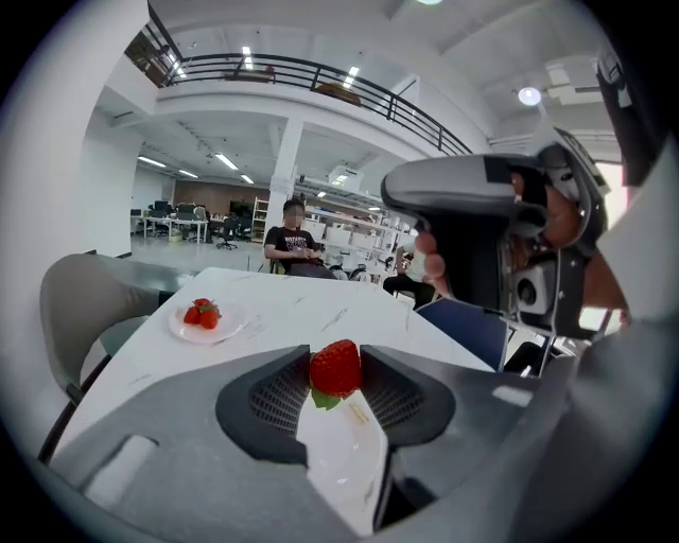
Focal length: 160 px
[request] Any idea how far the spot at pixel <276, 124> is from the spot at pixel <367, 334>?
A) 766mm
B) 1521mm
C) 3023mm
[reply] C) 3023mm
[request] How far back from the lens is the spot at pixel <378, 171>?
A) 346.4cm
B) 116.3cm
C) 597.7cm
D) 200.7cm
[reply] A) 346.4cm
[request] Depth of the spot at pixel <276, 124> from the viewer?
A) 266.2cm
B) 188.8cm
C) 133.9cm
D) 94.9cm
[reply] B) 188.8cm
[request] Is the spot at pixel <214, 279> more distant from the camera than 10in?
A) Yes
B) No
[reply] A) Yes
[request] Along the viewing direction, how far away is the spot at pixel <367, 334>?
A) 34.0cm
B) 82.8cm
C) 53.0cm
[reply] A) 34.0cm
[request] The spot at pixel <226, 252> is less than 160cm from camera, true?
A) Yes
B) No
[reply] B) No
